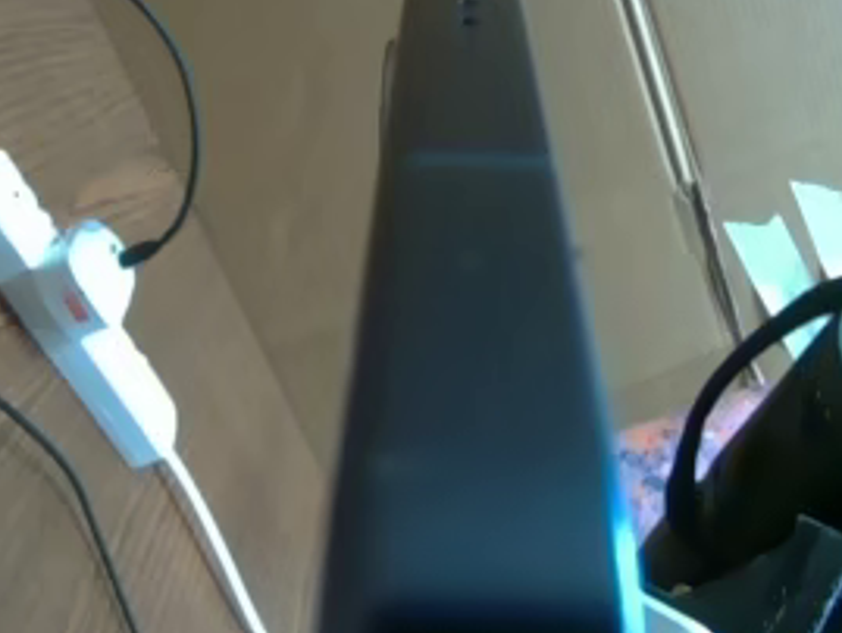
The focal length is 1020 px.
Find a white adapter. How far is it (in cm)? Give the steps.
Position in the image: (57, 271)
Opposite edges: (36, 336), (126, 268)
Size in pixels = √((126 − 36)² + (336 − 268)²) = 113 px
True size ≈ 6.3 cm
Depth = focal length × true size / size in pixels = 1020 × 6.3 / 113 = 56.9 cm
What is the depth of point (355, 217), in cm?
95.7
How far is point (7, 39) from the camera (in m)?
0.69
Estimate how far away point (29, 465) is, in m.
0.52
